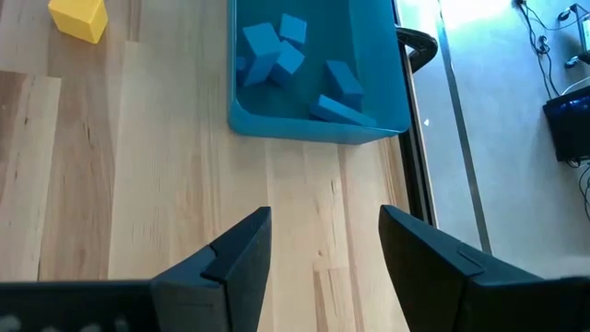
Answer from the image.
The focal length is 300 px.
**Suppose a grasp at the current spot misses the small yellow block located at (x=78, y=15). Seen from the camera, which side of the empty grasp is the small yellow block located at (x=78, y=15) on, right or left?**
left

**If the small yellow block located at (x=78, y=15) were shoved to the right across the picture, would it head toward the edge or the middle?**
the middle

